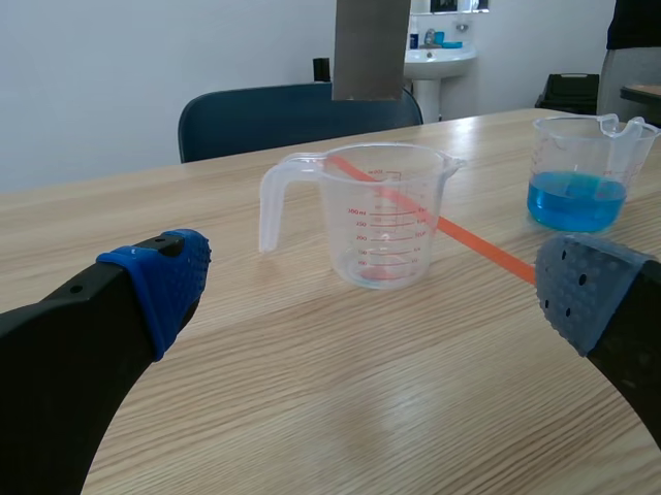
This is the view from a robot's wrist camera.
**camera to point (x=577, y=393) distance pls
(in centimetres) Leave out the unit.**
20.8

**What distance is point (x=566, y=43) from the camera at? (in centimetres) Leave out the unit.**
248.1

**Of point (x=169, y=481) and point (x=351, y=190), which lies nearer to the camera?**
point (x=169, y=481)

